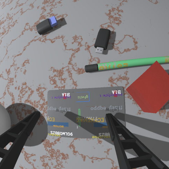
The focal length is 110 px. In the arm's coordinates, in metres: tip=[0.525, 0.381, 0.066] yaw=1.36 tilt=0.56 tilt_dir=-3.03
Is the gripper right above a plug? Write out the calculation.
Plug: pixel (102, 40)
Spot straight below the gripper: (75, 114)
Offset right in the picture ≈ 0.030 m
Offset up in the picture ≈ 0.082 m
Picture right, in the arm's axes = (cos(yaw), sin(yaw)) = (cos(1.36), sin(1.36)) = (0.209, 0.978)
Picture up, in the arm's axes = (-sin(yaw), cos(yaw)) = (-0.978, 0.209)
Move = offset right × picture right + offset up × picture up = 0.030 × (0.209, 0.978) + 0.082 × (-0.978, 0.209) = (-0.074, 0.046) m
New position = tip + move = (0.525, 0.381) + (-0.074, 0.046) = (0.451, 0.427) m
Length of the move = √((-0.074)² + 0.046²) = 0.087 m
Lined up (within 0.02 m)? 0.087 ≥ 0.02, so no
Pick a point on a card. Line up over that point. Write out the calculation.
Card: pixel (84, 111)
Spot straight below the gripper: (75, 114)
Offset right in the picture ≈ 0.009 m
Offset up in the picture ≈ 0.004 m
Picture right, in the arm's axes = (cos(yaw), sin(yaw)) = (cos(1.36), sin(1.36)) = (0.209, 0.978)
Picture up, in the arm's axes = (-sin(yaw), cos(yaw)) = (-0.978, 0.209)
Move = offset right × picture right + offset up × picture up = 0.009 × (0.209, 0.978) + 0.004 × (-0.978, 0.209) = (-0.002, 0.010) m
New position = tip + move = (0.525, 0.381) + (-0.002, 0.010) = (0.523, 0.391) m
Length of the move = √((-0.002)² + 0.010²) = 0.010 m
Lined up before the move (within 0.02 m)? 0.010 < 0.02, so yes
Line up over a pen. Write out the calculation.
Pen: pixel (134, 63)
Spot straight below the gripper: (75, 114)
Offset right in the picture ≈ 0.063 m
Offset up in the picture ≈ 0.053 m
Picture right, in the arm's axes = (cos(yaw), sin(yaw)) = (cos(1.36), sin(1.36)) = (0.209, 0.978)
Picture up, in the arm's axes = (-sin(yaw), cos(yaw)) = (-0.978, 0.209)
Move = offset right × picture right + offset up × picture up = 0.063 × (0.209, 0.978) + 0.053 × (-0.978, 0.209) = (-0.039, 0.073) m
New position = tip + move = (0.525, 0.381) + (-0.039, 0.073) = (0.486, 0.454) m
Length of the move = √((-0.039)² + 0.073²) = 0.083 m
Lined up before the move (within 0.02 m)? 0.083 ≥ 0.02, so no
